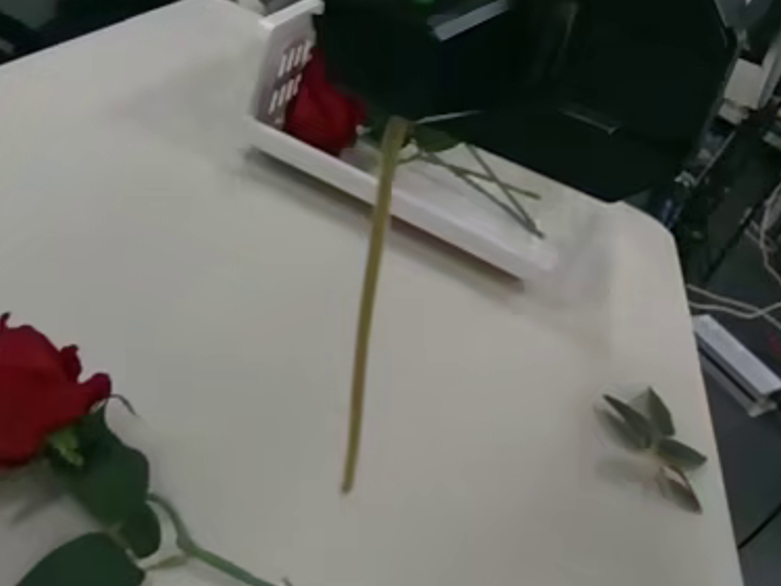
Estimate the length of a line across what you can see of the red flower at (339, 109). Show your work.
Physical span ~ 6.9 cm
Edge pixels: (299, 90), (363, 121)
Span in the image = sqrt((363 - 299)**2 + (121 - 90)**2) = 71 px
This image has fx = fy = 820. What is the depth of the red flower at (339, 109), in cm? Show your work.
Depth = focal length * physical span / span in the image = 820 * 6.9 / 71 = 79.7 cm
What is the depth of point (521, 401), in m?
0.68
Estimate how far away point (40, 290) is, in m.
0.53
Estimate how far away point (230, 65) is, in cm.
94.7
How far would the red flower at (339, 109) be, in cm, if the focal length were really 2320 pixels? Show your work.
Depth = focal length * physical span / span in the image = 2320 * 6.9 / 71 = 225.5 cm
